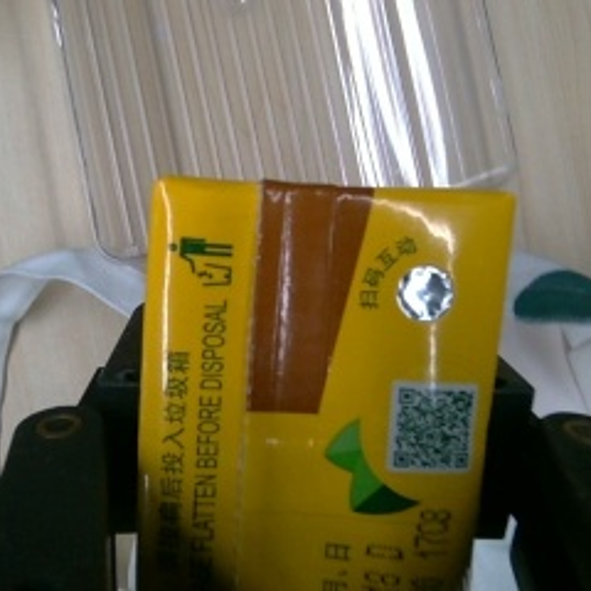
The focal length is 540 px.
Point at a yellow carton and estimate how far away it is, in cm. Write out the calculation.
Pixel: (326, 291)
Endpoints: (144, 383), (491, 398)
Span in the image = sqrt((491 - 144)**2 + (398 - 383)**2) = 347 px
Physical span ~ 4.5 cm
Depth = focal length * physical span / span in the image = 540 * 4.5 / 347 = 7.0 cm
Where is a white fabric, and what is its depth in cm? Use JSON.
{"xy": [107, 277], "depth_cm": 20.6}
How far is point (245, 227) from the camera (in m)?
0.067
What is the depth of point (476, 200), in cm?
6.6
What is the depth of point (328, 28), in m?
0.262
